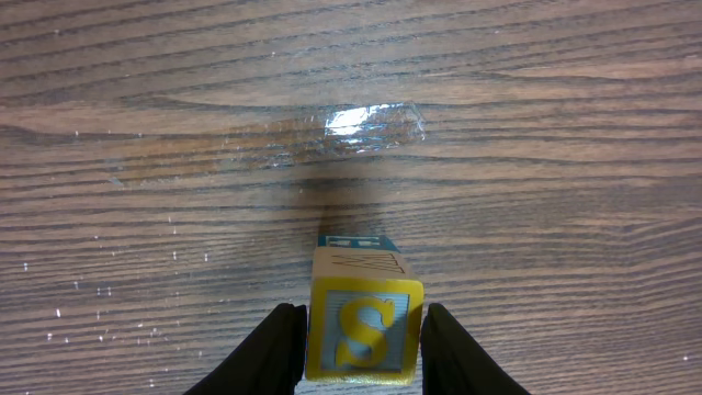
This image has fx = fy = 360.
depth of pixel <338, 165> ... 15 centimeters
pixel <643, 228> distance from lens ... 16 centimeters
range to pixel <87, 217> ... 14 centimeters
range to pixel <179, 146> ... 14 centimeters
